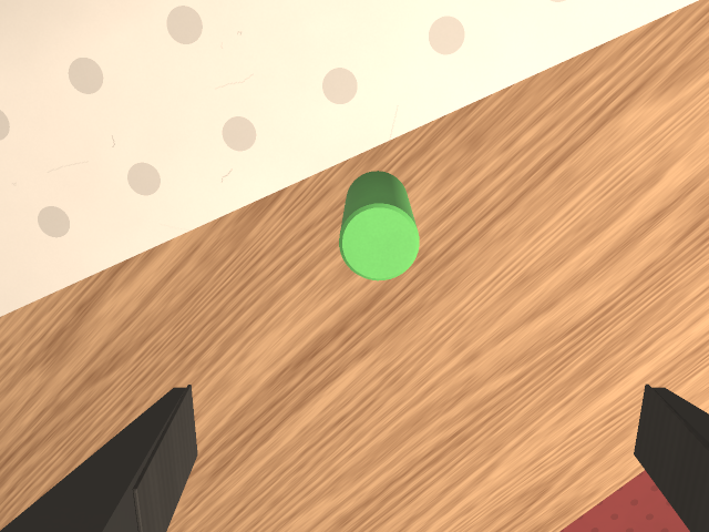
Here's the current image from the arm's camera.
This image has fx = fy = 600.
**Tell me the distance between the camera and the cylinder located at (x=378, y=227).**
Approx. 17.7 cm

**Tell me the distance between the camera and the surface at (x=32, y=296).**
Approx. 24.8 cm

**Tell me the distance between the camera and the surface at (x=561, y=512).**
Approx. 27.8 cm

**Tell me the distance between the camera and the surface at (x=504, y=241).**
Approx. 23.8 cm

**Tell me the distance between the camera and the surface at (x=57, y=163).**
Approx. 23.0 cm

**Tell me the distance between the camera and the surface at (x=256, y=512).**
Approx. 28.2 cm

